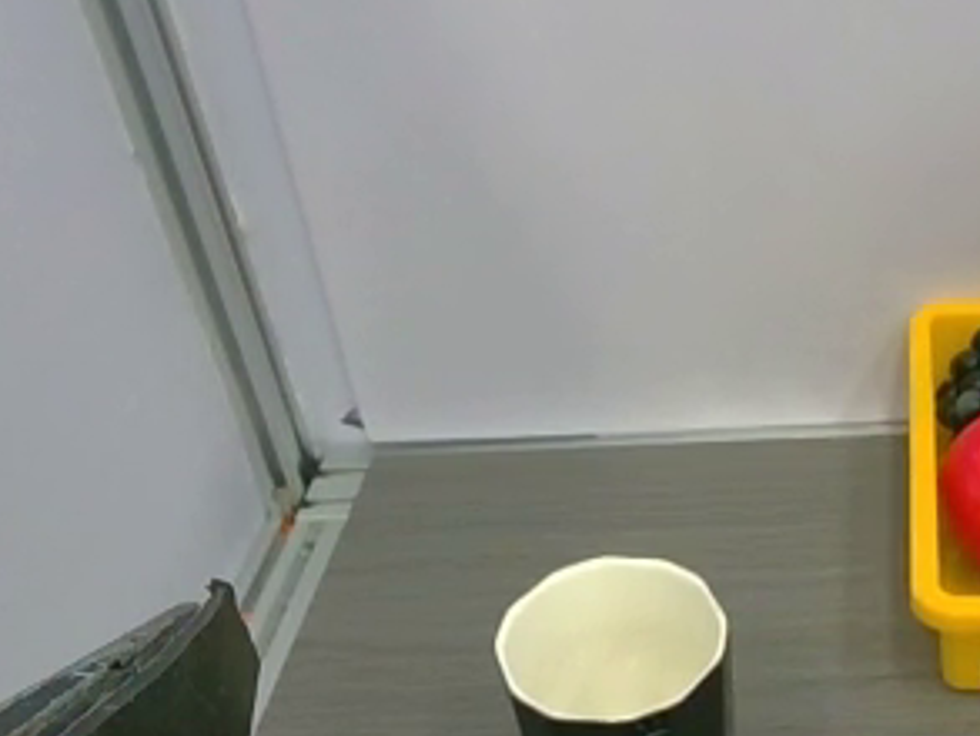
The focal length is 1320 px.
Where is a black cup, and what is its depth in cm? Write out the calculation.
Position in the image: (613, 654)
Edges: (518, 724), (726, 718)
Span in the image = sqrt((726 - 518)**2 + (724 - 718)**2) = 208 px
Real span ~ 7.3 cm
Depth = focal length * real span / span in the image = 1320 * 7.3 / 208 = 46.3 cm
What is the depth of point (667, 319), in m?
0.73
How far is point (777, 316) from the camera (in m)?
0.73
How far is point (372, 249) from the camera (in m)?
0.73
